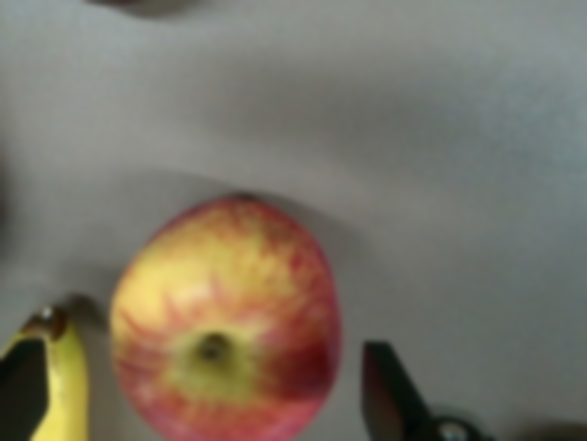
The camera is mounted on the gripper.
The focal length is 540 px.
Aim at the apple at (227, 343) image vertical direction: up
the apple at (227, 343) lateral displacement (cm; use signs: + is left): -0.8
